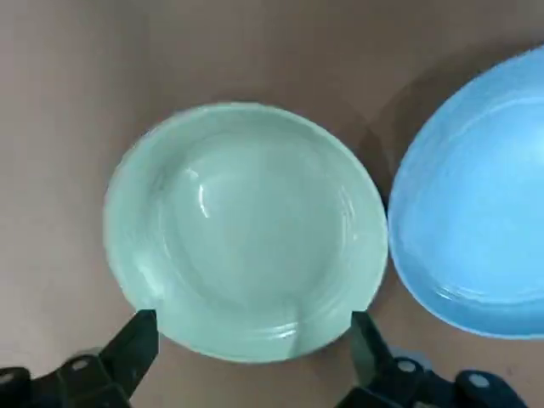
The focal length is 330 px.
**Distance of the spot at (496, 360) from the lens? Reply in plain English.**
The camera depth at the spot at (496, 360) is 11.4 inches.

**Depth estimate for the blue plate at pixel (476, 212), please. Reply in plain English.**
In this image, the depth of the blue plate at pixel (476, 212) is roughly 9.6 inches.

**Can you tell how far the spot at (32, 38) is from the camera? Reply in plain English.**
The spot at (32, 38) lies at roughly 9.1 inches from the camera.

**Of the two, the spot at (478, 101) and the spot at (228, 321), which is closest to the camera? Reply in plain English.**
When the spot at (478, 101) and the spot at (228, 321) are compared by distance to the camera, the closer is the spot at (478, 101).

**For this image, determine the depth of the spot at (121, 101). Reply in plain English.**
The camera sees the spot at (121, 101) at a depth of 9.5 inches.

